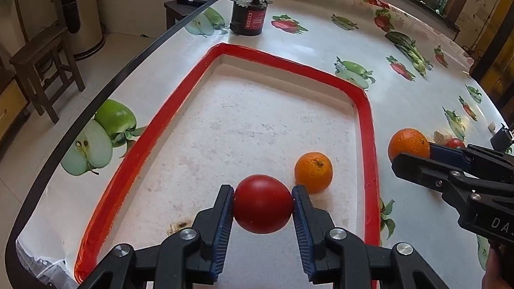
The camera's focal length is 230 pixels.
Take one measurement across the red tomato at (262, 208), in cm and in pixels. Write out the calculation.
Actual span ≈ 3.1 cm
Opposite edges: (262, 174), (262, 233)
Span in pixels = 233 - 174 = 59 px
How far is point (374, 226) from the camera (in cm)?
15.9
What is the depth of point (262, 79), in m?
0.29
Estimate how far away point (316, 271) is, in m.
0.07
